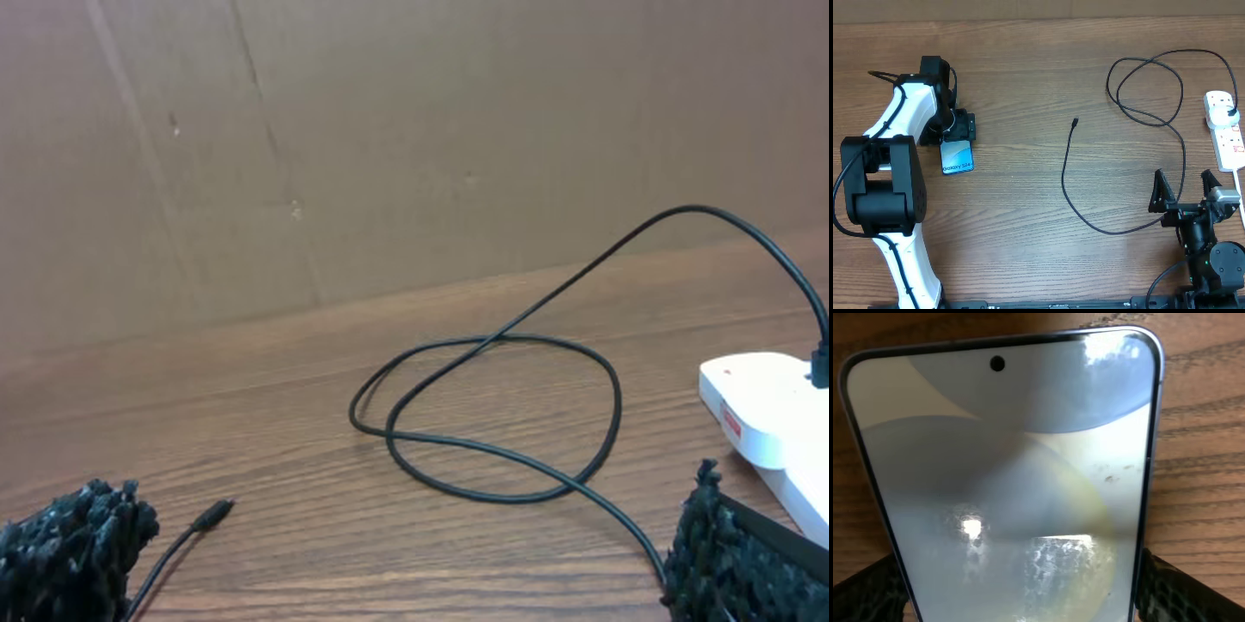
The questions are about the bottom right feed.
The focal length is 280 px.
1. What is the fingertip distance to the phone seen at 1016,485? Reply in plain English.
Around 0.03 m to the phone seen at 1016,485.
